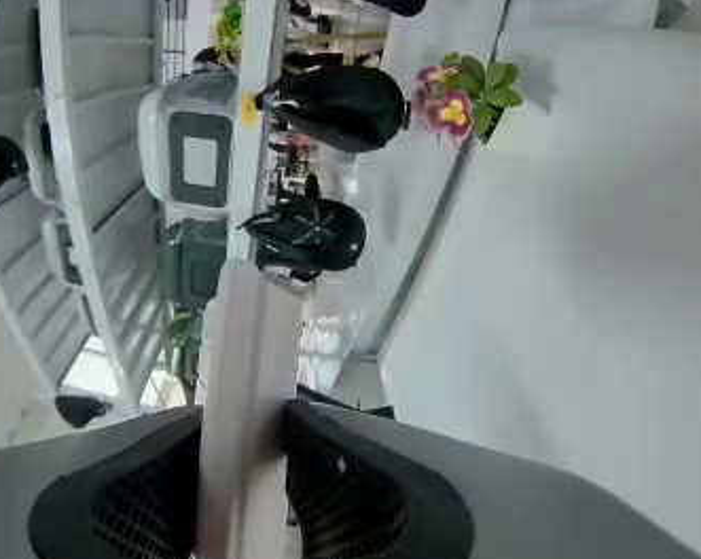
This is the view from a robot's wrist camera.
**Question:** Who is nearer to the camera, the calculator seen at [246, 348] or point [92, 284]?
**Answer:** the calculator seen at [246, 348]

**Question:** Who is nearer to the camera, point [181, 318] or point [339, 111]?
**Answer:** point [339, 111]

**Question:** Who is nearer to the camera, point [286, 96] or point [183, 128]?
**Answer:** point [286, 96]

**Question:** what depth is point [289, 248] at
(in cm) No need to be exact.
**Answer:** approximately 66 cm

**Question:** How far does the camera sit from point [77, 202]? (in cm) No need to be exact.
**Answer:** approximately 55 cm

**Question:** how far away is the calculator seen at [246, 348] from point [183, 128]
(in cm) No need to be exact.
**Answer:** approximately 67 cm

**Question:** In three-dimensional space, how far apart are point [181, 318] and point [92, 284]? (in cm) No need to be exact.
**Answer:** approximately 39 cm

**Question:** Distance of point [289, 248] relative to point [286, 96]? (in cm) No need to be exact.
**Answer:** approximately 30 cm

